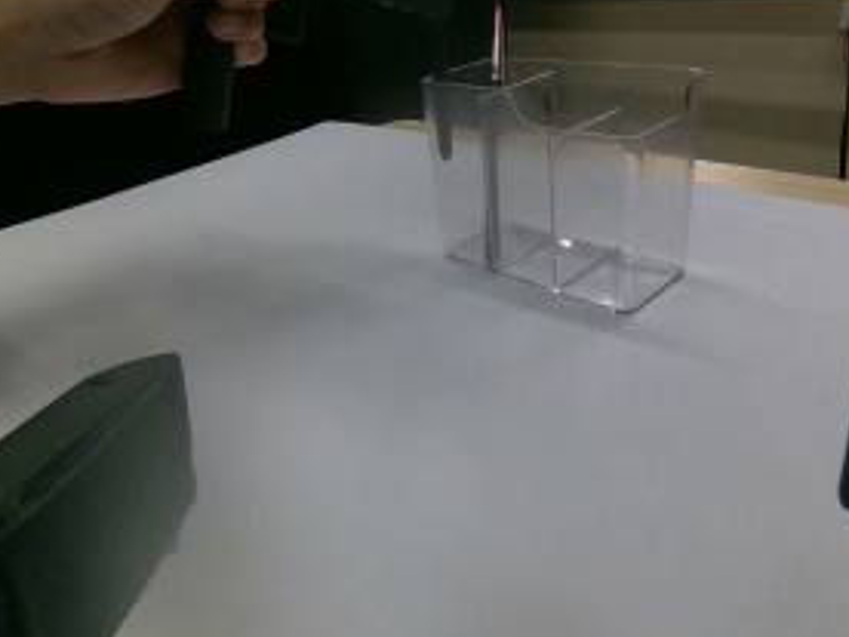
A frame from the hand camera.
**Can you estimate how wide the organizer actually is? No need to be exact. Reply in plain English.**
My estimate is 13 centimetres.

